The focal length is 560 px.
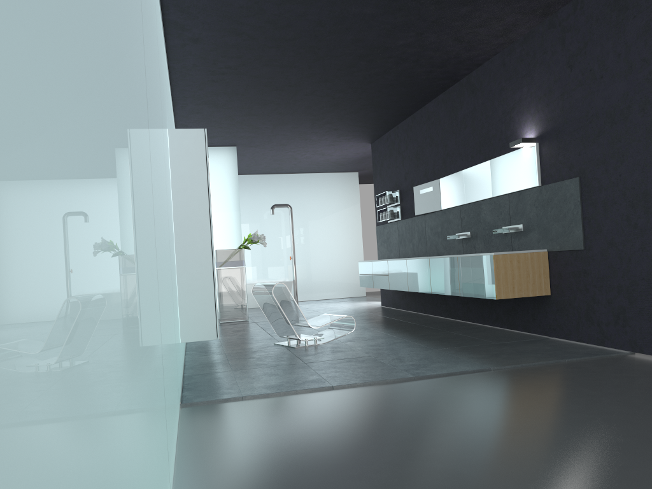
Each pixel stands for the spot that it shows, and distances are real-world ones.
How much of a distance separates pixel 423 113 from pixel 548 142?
3796mm

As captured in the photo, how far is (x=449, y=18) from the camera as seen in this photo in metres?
6.44

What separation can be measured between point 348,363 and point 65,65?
544 centimetres

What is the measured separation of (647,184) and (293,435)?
4.08 metres

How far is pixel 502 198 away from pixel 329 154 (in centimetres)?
696

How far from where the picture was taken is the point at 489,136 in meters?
8.04

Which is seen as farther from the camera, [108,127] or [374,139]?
[374,139]

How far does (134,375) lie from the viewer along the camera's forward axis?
1484 millimetres

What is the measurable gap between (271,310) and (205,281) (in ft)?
5.86

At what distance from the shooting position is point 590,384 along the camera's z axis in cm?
454

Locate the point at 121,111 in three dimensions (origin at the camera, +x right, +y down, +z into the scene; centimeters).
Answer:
(-56, -40, 154)

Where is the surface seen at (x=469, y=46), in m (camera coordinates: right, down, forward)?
(1.87, -2.74, 7.35)

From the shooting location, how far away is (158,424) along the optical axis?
2.22m

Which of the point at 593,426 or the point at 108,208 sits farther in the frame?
the point at 593,426

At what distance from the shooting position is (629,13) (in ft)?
17.8

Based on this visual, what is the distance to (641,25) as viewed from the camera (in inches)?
208

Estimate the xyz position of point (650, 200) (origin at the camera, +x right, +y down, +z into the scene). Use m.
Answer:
(3.05, -0.53, 5.30)

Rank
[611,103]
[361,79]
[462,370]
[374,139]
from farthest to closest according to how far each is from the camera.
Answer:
[374,139] → [361,79] → [611,103] → [462,370]

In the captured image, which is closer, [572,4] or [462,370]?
[462,370]

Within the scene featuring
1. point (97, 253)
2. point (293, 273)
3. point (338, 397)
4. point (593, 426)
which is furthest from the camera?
point (293, 273)

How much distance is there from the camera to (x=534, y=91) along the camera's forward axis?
695 cm

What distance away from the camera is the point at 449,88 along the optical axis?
9144 mm

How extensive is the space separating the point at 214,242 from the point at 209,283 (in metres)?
6.53
